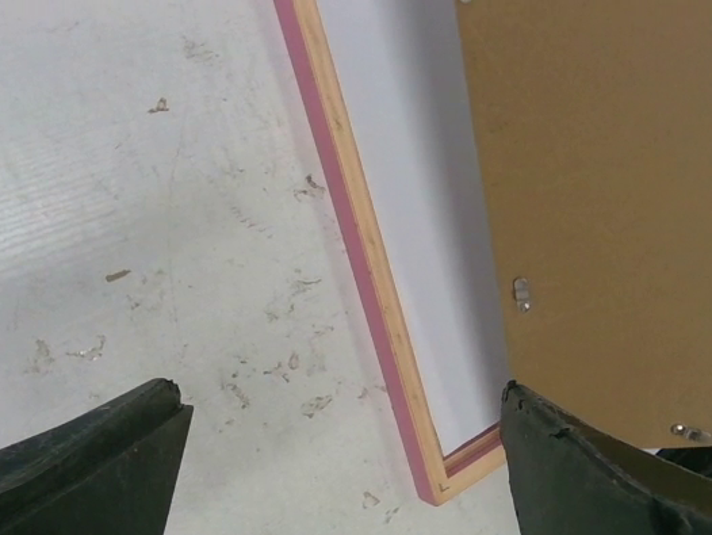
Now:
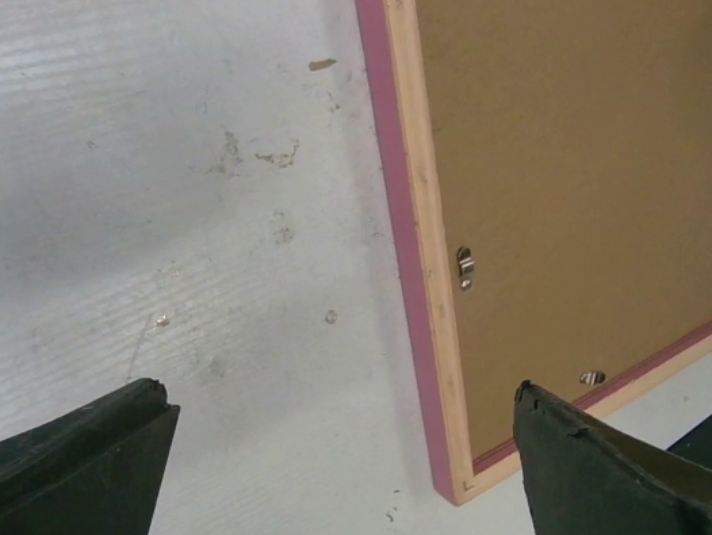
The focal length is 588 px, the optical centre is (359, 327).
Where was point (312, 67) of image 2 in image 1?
[108, 279]
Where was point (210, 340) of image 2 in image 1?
hidden
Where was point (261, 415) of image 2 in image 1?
out of view
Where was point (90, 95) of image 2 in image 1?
out of view
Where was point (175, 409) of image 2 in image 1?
on the gripper
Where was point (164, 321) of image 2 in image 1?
out of view
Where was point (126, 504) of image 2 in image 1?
on the gripper
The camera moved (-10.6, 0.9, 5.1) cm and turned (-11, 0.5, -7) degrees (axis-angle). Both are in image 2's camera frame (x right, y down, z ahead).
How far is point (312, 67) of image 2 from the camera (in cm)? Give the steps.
In image 1: (108, 279)
Lens distortion: small
With the camera's turn undone = (108, 279) rotated by (11, -0.5, 7) degrees = (107, 129)
Shift in x = 107 - 312 = -205 px
Pixels from centre = 107 - 359 = -252 px
Depth = (focal length × move right - pixels from centre × move ahead) / shift = (588 × (-10.6) - (-252) × 5.1) / (-205) = (-6232.8 - (-1285.2)) / (-205) = -4947.6 / (-205) = 24.1 cm
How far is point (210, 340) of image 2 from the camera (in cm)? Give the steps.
In image 1: hidden, so can't triangulate
Depth ≈ 25.0 cm
